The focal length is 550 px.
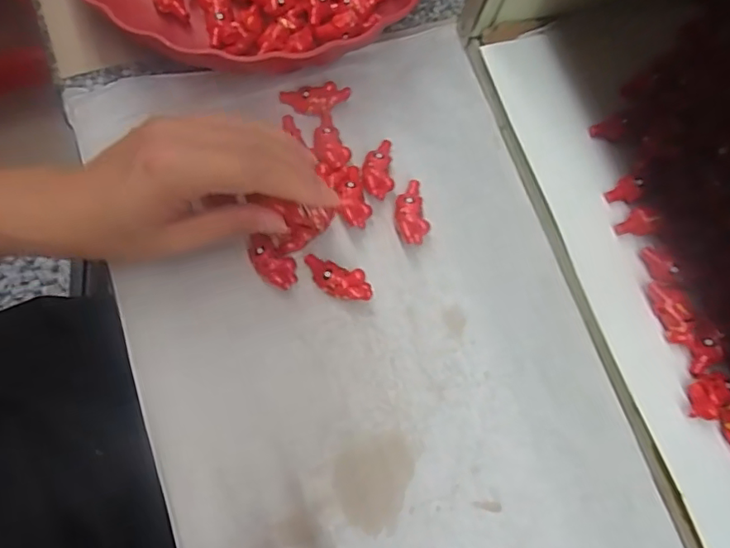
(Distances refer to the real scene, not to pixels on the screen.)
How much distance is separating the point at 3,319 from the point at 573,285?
1.360 ft

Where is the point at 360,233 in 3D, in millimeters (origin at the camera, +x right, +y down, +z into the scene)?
(-3, -23, 326)

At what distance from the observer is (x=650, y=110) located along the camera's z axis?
344 mm

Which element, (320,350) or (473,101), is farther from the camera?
(473,101)

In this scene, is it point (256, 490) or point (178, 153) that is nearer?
point (178, 153)

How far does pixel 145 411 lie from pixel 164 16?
242 millimetres

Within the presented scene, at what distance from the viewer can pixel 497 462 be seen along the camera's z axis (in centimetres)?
29.6

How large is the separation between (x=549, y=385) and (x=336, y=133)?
189 mm

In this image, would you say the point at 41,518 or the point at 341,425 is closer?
the point at 341,425

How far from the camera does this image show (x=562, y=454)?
30.0 cm

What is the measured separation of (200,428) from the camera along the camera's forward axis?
0.28m

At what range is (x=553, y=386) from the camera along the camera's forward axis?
31.2 centimetres

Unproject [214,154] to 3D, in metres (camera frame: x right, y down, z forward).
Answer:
(-0.067, -0.052, 0.241)

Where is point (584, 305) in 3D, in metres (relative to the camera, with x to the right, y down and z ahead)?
(0.124, 0.018, 0.321)

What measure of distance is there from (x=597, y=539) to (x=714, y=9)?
33.7 cm

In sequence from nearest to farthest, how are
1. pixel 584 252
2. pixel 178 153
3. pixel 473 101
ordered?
pixel 178 153
pixel 584 252
pixel 473 101

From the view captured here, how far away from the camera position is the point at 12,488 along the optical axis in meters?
0.33

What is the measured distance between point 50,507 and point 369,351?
8.99 inches

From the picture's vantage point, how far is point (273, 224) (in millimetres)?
275

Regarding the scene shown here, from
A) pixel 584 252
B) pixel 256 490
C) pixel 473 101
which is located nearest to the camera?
pixel 256 490

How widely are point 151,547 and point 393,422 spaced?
0.639ft

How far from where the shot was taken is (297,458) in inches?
11.18

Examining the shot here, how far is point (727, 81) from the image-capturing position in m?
0.35
